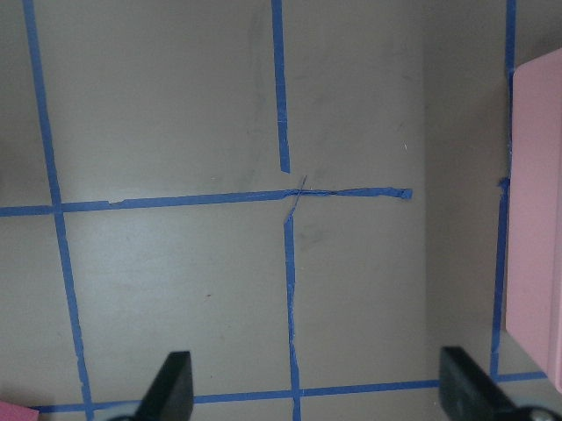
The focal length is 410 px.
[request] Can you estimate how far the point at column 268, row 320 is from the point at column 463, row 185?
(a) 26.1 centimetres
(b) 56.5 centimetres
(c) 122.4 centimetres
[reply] (a) 26.1 centimetres
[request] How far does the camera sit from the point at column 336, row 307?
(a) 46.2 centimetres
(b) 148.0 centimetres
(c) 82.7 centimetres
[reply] (a) 46.2 centimetres
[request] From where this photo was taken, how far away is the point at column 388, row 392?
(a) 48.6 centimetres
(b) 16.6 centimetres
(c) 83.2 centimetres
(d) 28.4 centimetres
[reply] (a) 48.6 centimetres
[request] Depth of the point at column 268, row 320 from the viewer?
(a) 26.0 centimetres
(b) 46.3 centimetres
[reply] (b) 46.3 centimetres
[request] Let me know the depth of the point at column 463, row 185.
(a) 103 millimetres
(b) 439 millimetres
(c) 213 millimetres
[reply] (b) 439 millimetres
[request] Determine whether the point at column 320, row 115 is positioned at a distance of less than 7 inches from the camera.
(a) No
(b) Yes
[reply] (a) No
